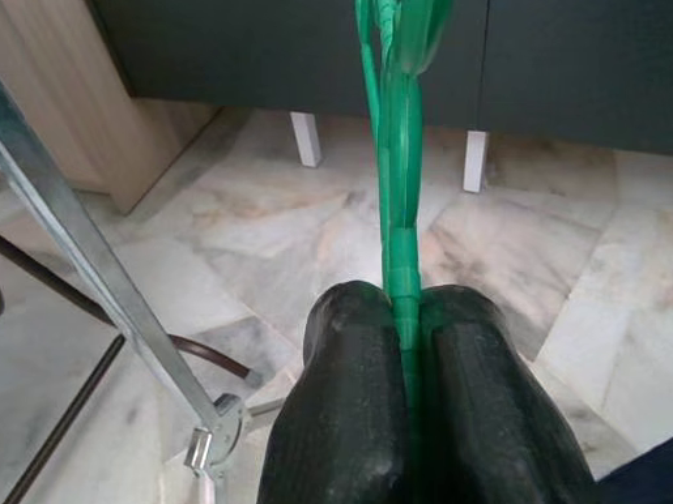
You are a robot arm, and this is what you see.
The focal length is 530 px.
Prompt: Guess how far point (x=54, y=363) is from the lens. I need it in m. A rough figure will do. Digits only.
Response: 0.95

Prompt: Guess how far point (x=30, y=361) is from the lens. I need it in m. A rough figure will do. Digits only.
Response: 0.96

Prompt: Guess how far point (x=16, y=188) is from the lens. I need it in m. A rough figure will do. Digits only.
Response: 0.30

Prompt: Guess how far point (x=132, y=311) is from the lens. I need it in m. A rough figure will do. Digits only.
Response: 0.38

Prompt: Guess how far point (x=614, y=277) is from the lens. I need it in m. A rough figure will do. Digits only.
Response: 0.94

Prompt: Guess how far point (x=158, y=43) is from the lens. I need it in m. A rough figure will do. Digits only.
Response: 1.03

